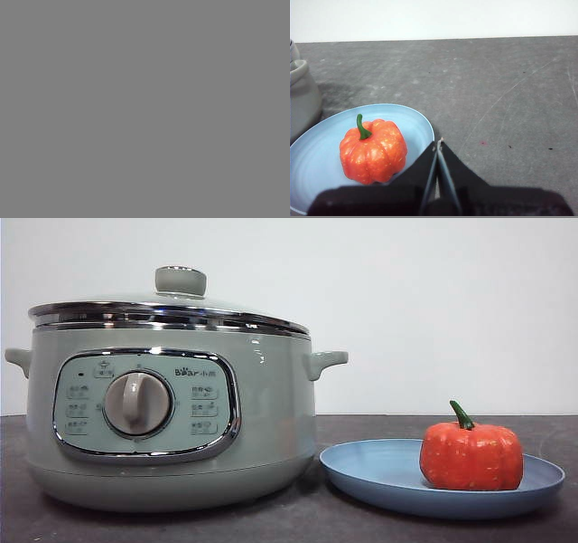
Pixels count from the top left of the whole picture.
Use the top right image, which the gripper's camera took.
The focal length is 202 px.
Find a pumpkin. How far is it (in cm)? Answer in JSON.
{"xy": [373, 151], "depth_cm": 22.2}
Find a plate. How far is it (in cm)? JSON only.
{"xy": [316, 148], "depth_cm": 30.1}
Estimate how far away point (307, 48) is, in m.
0.764
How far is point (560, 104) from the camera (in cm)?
35.4
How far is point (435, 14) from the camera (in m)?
0.699
